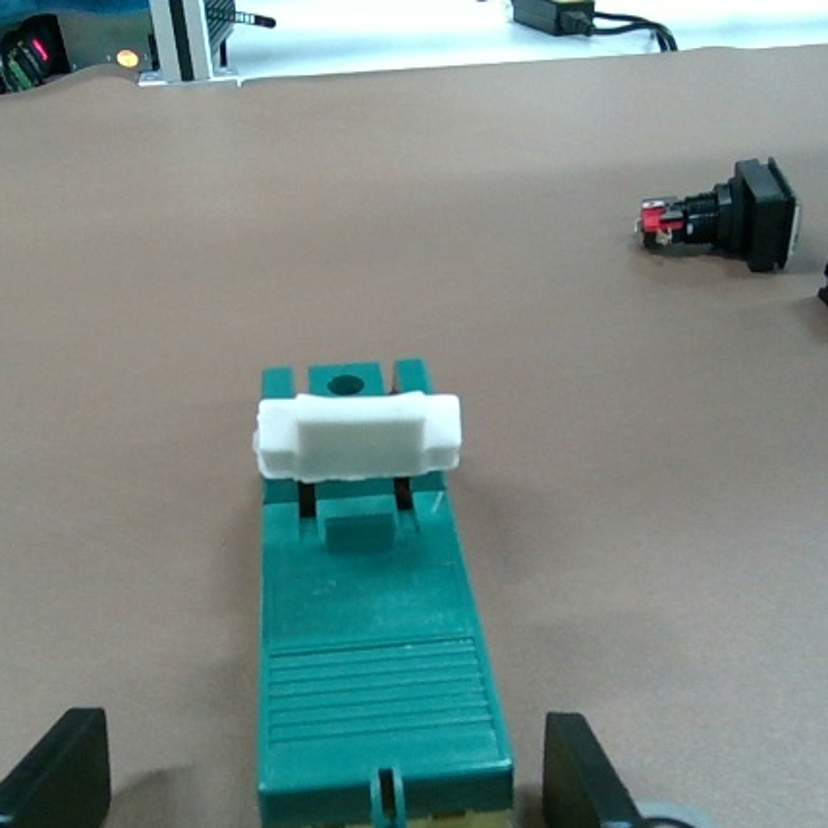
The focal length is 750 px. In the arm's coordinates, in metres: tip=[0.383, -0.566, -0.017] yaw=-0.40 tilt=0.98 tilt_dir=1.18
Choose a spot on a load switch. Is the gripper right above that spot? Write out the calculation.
Load switch: at (379, 637)
Going straight down, the gripper lands at: (325, 754)
Gap right in the image: about 0.013 m
Gap up in the image: about 0.003 m
Image right, in the arm's axes = (cos(yaw), sin(yaw)) = (cos(-0.40), sin(-0.40)) = (0.921, -0.389)
Image up, in the arm's axes = (-sin(yaw), cos(yaw)) = (0.389, 0.921)
Move = gap right * image right + gap up * image up = 0.013 * (0.921, -0.389) + 0.003 * (0.389, 0.921) = (0.013, -0.002) m
Goal = tip + move = (0.383, -0.566) + (0.013, -0.002) = (0.396, -0.568) m
Distance to move = sqrt(0.013^2 + (-0.002)^2) = 0.013 m
Lined up (within 0.02 m)? 0.013 < 0.02, so yes
